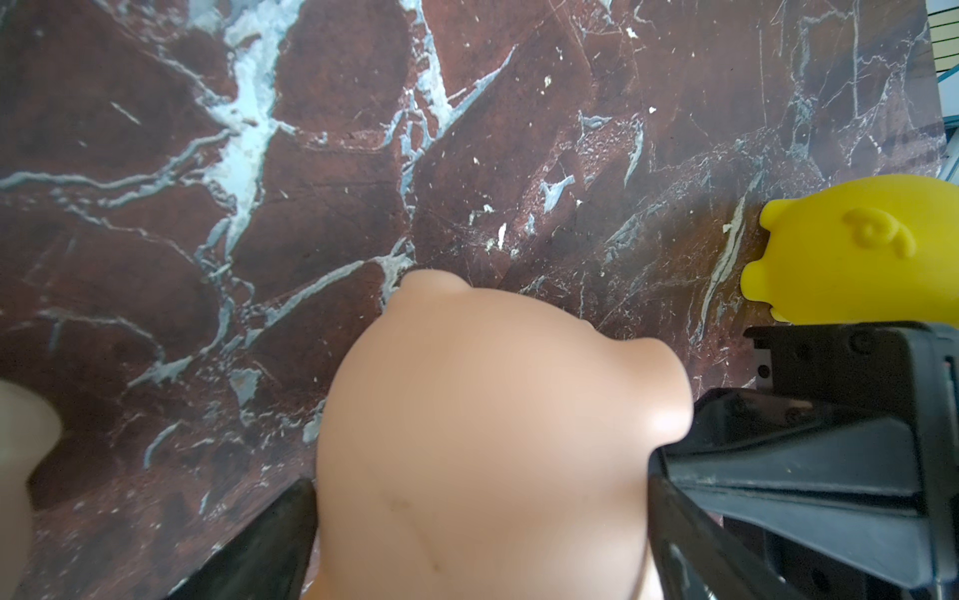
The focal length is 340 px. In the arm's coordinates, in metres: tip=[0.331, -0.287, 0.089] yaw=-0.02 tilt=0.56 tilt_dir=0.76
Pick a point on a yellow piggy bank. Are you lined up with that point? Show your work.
Yellow piggy bank: at (856, 250)
Going straight down, the gripper lands at: (478, 489)
Error right in the picture: about 0.237 m
Error up in the picture: about 0.067 m
Picture right, in the arm's axes = (cos(yaw), sin(yaw)) = (cos(-0.02), sin(-0.02)) = (1.000, -0.020)
Picture up, in the arm's axes = (-sin(yaw), cos(yaw)) = (0.020, 1.000)
Move = error right * picture right + error up * picture up = 0.237 * (1.000, -0.020) + 0.067 * (0.020, 1.000) = (0.238, 0.062) m
Target = tip + move = (0.331, -0.287) + (0.238, 0.062) = (0.569, -0.225) m
Length of the move = sqrt(0.238^2 + 0.062^2) = 0.246 m
Lined up (within 0.02 m)? 0.246 >= 0.02, so no
